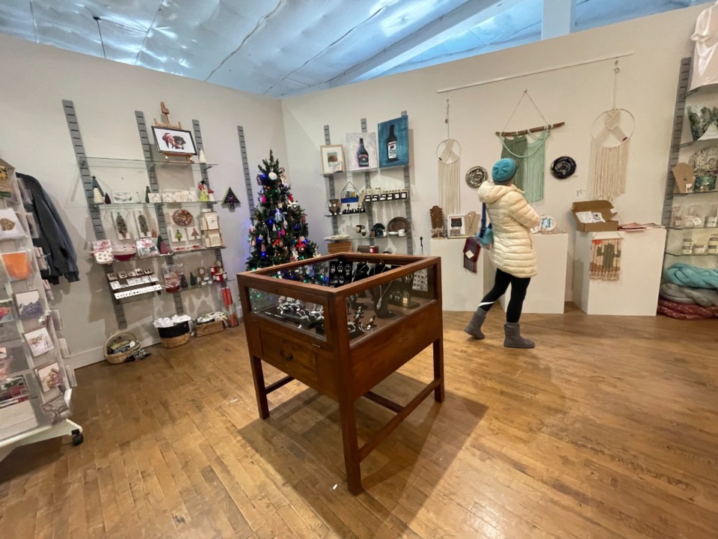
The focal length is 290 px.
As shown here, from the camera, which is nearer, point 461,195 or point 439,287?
point 439,287

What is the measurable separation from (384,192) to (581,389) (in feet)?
9.72

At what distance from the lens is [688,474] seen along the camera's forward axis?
133 cm

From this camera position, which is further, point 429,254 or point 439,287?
point 429,254

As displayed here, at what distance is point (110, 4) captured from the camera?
2.75m

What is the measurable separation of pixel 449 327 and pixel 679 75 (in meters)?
3.33

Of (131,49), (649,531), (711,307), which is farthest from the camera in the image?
(131,49)

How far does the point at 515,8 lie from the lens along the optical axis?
3801 mm

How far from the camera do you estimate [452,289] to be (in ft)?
11.8

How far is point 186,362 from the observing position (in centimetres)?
279

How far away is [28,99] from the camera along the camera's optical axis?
2.52 m

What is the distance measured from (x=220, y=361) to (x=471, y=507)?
92.8 inches

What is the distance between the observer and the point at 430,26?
154 inches

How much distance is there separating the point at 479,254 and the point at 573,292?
1.44m

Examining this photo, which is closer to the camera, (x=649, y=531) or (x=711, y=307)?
(x=649, y=531)

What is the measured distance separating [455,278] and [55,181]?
4.16 meters

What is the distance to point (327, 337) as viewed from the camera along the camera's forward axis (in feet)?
4.20

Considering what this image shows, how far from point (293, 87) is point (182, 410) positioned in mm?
5258

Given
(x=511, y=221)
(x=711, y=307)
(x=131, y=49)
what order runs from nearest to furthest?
(x=511, y=221) < (x=711, y=307) < (x=131, y=49)

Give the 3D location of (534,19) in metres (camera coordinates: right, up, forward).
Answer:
(2.46, 3.50, 4.11)

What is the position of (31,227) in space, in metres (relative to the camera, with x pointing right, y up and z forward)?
(-2.56, 0.32, 2.28)

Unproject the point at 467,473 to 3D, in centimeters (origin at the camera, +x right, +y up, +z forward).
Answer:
(53, -99, 142)

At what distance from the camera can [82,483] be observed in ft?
5.02
